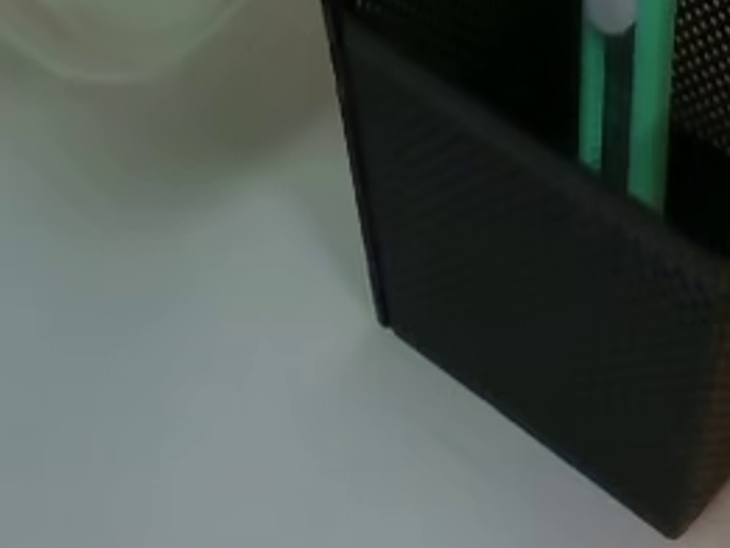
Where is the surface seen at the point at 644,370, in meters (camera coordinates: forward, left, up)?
(0.268, -0.043, -0.015)

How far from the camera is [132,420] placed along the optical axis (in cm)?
33.6

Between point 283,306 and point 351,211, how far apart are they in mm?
26

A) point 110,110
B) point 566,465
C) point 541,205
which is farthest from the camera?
point 110,110

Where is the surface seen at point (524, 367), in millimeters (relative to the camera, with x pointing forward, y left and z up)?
(304, -28, -17)

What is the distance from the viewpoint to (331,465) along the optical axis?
32.9 centimetres

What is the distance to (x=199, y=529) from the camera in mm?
324

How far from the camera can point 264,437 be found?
0.332 metres

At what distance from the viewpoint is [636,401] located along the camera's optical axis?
0.917 ft

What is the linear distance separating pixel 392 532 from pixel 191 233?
78 mm

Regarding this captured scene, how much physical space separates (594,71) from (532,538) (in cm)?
8.9

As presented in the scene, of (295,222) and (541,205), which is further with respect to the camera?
(295,222)

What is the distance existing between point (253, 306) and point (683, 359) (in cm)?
11.5

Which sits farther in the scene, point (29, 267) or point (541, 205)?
point (29, 267)

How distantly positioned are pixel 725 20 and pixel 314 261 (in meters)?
0.096

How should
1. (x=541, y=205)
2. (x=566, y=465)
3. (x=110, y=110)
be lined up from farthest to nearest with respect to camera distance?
1. (x=110, y=110)
2. (x=566, y=465)
3. (x=541, y=205)

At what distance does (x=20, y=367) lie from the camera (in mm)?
343

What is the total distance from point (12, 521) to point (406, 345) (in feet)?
0.278

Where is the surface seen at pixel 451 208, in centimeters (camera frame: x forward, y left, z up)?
(27.1, -1.4, 1.0)

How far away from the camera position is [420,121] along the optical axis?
254 mm

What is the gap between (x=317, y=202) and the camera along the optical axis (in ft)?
1.172

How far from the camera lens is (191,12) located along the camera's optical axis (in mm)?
381
